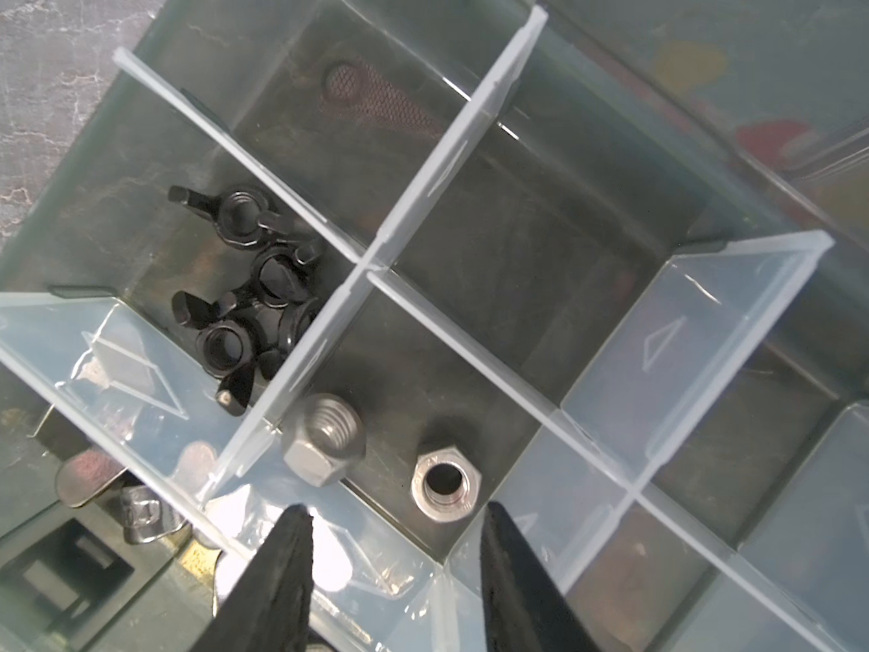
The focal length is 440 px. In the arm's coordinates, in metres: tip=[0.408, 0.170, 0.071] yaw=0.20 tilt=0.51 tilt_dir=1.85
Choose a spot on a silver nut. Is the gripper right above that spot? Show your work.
Silver nut: pixel (443, 478)
Spot straight below the gripper: (406, 457)
Error right in the image ~ 0.012 m
Error up in the image ~ -0.006 m
Image right, in the arm's axes = (cos(yaw), sin(yaw)) = (cos(0.20), sin(0.20)) = (0.980, 0.199)
Image up, in the arm's axes = (-sin(yaw), cos(yaw)) = (-0.199, 0.980)
Move = error right * image right + error up * image up = 0.012 * (0.980, 0.199) + (-0.006) * (-0.199, 0.980) = (0.013, -0.003) m
Target = tip + move = (0.408, 0.170) + (0.013, -0.003) = (0.421, 0.167) m
Length of the move = sqrt(0.013**2 + (-0.003)**2) = 0.013 m
Lined up (within 0.02 m)? 0.013 < 0.02, so yes
